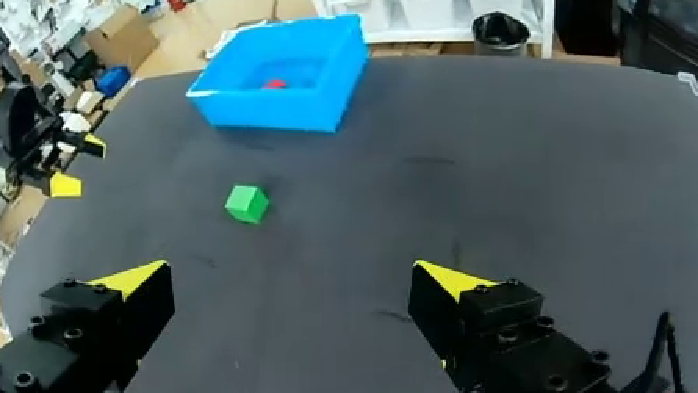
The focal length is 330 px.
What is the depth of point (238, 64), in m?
0.540
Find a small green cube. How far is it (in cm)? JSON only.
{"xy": [243, 202], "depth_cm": 34.3}
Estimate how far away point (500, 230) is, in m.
0.245
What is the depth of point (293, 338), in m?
0.255
